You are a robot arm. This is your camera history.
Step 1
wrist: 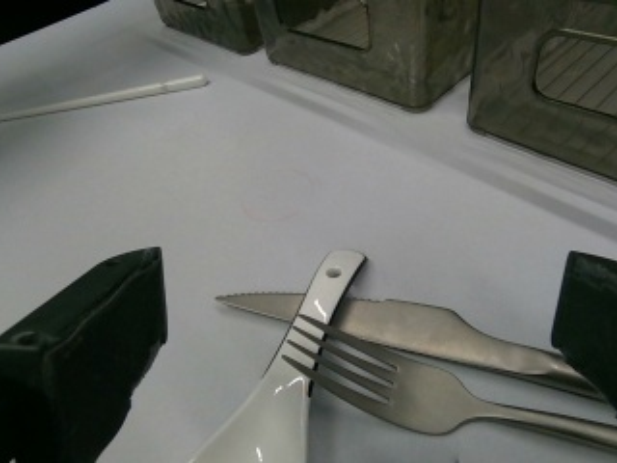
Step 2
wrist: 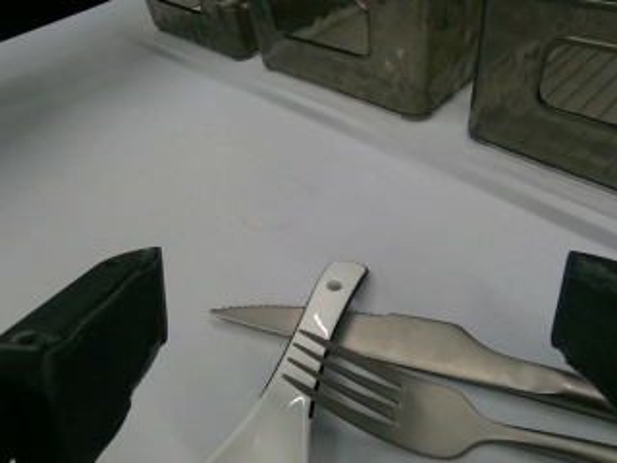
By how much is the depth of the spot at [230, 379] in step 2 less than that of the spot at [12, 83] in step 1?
25.1 centimeters
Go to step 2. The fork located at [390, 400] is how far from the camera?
13.7 centimeters
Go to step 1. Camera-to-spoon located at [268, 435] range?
13.4 centimeters
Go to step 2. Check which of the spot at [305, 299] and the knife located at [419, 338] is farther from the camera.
the spot at [305, 299]
